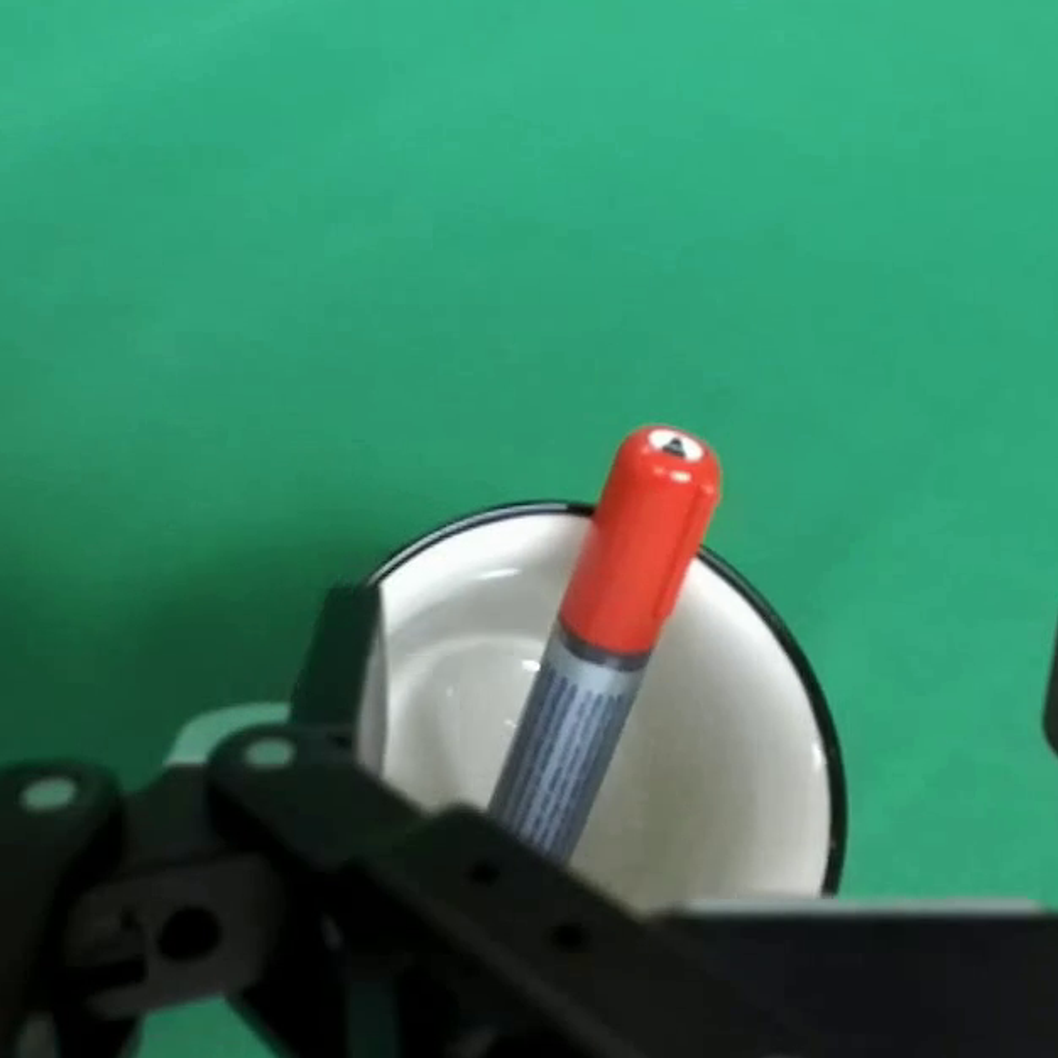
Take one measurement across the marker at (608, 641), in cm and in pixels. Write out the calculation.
Real size: about 1.6 cm
Opposite edges: (556, 621), (647, 657)
Size in the image = sqrt((647 - 556)^2 + (657 - 621)^2) = 98 px
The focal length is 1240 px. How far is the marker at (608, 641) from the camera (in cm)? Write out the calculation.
Distance from the camera = focal length * real size / size in the image = 1240 * 1.6 / 98 = 20.2 cm
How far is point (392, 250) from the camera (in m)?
0.317
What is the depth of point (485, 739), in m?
0.227
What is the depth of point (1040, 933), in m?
0.094
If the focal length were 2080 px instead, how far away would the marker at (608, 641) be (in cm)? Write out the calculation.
Distance from the camera = focal length * real size / size in the image = 2080 * 1.6 / 98 = 34.0 cm
